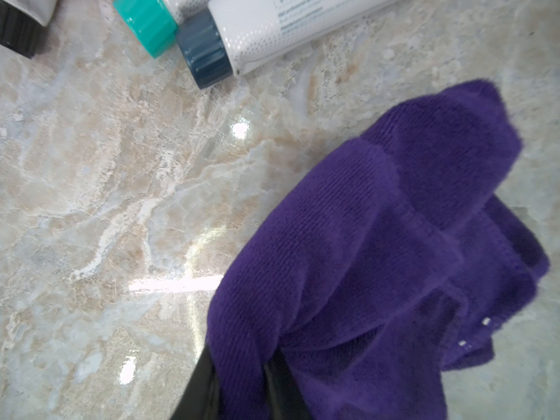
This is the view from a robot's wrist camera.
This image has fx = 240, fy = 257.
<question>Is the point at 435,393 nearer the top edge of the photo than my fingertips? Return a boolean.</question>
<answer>false</answer>
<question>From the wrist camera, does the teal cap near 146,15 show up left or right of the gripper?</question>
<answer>left</answer>
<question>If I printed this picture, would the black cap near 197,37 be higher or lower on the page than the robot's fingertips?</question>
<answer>higher</answer>
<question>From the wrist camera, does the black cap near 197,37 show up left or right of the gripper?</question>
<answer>left</answer>
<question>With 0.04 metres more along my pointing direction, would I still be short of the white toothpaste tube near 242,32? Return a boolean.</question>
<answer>true</answer>
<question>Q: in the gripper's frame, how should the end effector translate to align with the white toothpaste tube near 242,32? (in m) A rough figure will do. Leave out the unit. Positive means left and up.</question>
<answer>[0.00, 0.11]</answer>
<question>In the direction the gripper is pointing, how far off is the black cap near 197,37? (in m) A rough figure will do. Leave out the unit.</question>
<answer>0.07</answer>
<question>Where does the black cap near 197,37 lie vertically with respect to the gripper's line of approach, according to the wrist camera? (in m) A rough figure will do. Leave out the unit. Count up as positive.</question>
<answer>0.11</answer>
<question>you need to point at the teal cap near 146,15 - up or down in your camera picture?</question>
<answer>up</answer>
